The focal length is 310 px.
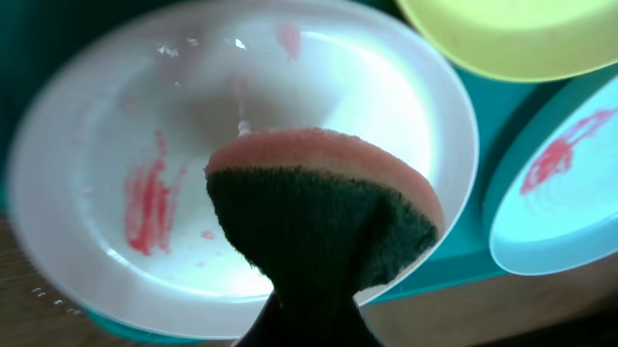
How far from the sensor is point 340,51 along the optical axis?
0.11 metres

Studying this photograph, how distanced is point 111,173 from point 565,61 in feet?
0.62

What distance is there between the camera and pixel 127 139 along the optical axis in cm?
11.8

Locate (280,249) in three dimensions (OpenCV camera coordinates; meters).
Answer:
(-0.006, 0.016, 0.067)

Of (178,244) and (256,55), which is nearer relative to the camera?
(256,55)

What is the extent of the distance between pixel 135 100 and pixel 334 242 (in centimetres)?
8.9

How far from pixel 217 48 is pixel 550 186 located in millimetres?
214

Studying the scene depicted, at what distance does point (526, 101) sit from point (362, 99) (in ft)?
0.29

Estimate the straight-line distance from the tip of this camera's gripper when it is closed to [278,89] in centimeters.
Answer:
7.1

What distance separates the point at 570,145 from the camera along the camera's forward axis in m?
0.18

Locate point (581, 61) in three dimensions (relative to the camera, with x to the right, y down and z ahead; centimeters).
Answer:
(11.0, -4.6, 12.6)

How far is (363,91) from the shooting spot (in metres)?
0.13

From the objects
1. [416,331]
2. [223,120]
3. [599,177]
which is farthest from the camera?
[416,331]

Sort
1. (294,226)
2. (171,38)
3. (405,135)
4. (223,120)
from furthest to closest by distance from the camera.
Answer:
1. (405,135)
2. (223,120)
3. (171,38)
4. (294,226)

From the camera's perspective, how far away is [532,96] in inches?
6.02

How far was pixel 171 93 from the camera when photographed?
112 millimetres

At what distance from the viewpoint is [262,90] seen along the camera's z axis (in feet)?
0.39

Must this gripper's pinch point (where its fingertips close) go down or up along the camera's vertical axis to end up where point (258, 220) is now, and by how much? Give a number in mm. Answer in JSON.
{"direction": "up", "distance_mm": 24}

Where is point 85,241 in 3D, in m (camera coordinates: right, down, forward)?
(-0.098, 0.029, 0.135)

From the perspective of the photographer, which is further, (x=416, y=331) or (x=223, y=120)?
(x=416, y=331)

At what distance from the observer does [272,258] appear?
0.07 metres

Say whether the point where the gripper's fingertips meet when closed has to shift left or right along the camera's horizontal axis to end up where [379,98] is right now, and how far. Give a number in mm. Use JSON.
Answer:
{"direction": "right", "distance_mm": 30}

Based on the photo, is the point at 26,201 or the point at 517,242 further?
the point at 517,242

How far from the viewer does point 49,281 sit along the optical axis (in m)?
0.16

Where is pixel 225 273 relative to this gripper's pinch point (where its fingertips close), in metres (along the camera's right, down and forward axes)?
(-0.047, 0.022, 0.082)

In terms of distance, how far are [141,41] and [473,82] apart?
5.23 inches

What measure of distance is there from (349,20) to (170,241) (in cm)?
12.8
